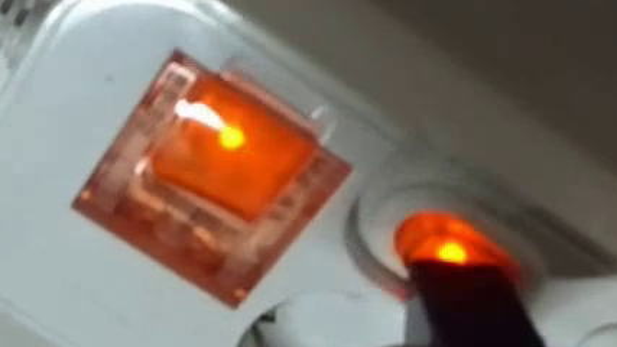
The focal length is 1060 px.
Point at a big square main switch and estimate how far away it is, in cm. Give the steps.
Pixel: (230, 151)
Opposite edges: (127, 123), (296, 236)
Size in pixels = sqrt((296 - 127)^2 + (236 - 123)^2) = 203 px
True size ≈ 3.2 cm
Depth = focal length * true size / size in pixels = 1060 * 3.2 / 203 = 16.7 cm
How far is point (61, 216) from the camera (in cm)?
17.6
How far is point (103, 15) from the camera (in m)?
0.156
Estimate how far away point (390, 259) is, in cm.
16.8
